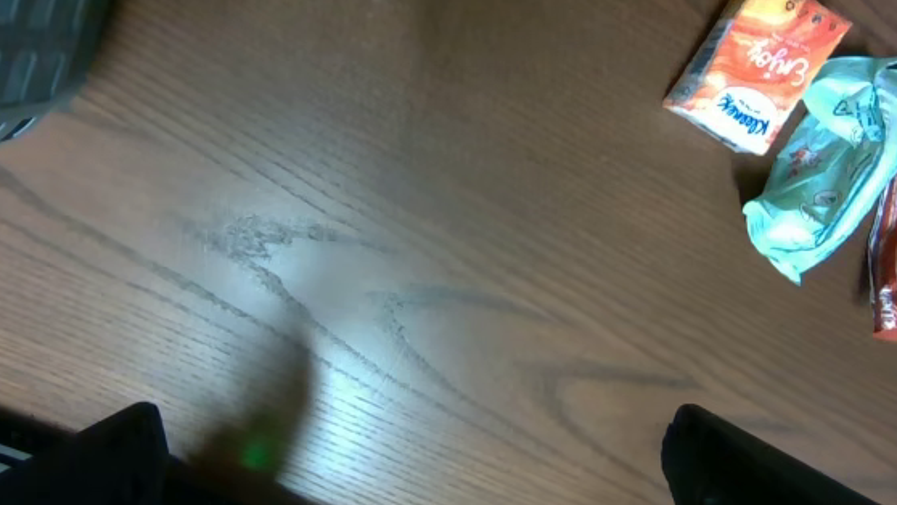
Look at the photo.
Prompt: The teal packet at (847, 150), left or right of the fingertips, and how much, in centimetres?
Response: right by 22.4 cm

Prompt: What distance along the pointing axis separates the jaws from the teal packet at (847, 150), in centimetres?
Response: 19.1 cm

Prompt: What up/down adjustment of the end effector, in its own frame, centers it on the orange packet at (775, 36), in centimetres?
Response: up by 5.4 cm

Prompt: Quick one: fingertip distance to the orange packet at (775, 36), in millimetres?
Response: 273 mm

